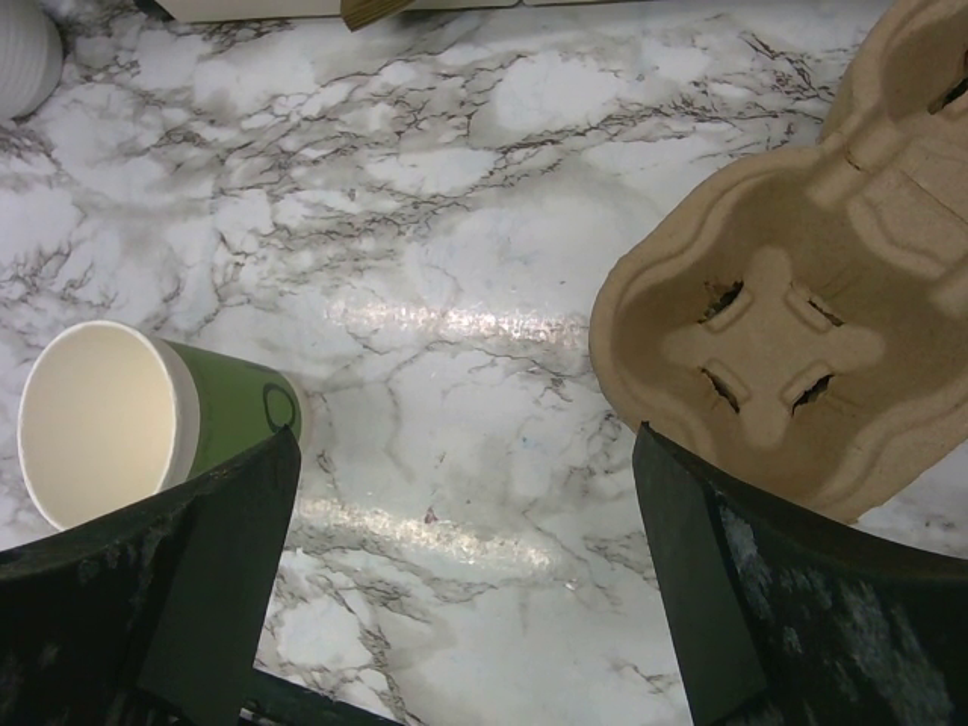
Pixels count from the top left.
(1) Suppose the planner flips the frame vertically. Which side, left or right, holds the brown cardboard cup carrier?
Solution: right
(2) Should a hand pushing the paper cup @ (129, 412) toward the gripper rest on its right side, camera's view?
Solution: no
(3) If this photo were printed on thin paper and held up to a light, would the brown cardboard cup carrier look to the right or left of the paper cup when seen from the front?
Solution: right
